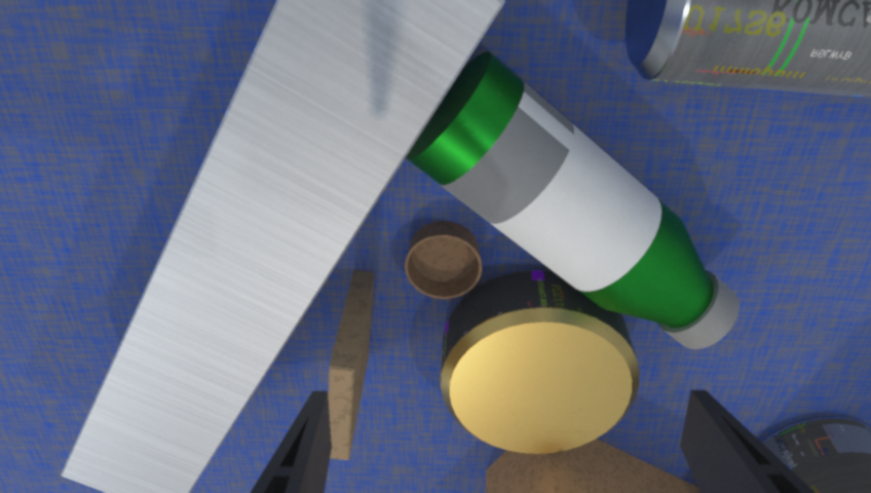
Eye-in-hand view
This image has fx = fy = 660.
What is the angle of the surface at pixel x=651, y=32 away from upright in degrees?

Around 0 degrees.

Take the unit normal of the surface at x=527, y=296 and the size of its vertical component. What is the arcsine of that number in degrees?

Around 0 degrees.

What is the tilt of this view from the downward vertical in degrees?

Around 33 degrees.

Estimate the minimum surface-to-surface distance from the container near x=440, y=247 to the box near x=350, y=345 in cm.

Around 1.7 cm.

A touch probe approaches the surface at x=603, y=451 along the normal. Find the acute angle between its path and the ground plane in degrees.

Around 0 degrees.

